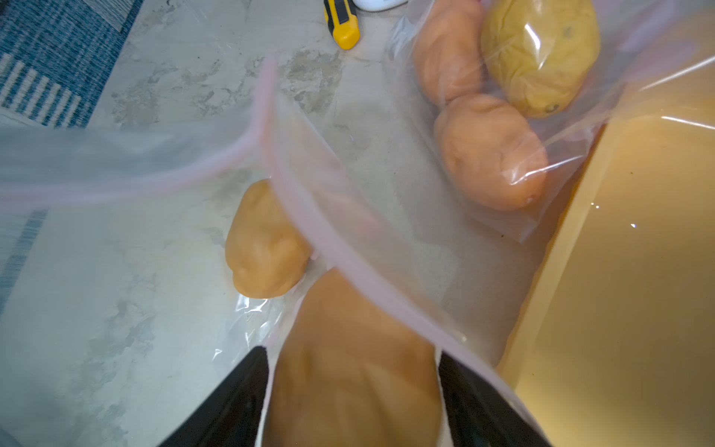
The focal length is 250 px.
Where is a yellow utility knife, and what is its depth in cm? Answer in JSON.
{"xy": [341, 17], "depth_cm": 29.1}
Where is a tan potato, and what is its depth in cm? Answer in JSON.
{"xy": [492, 151], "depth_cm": 16.4}
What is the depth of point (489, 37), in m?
0.173
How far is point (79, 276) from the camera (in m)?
0.322
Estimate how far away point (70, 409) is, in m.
0.274
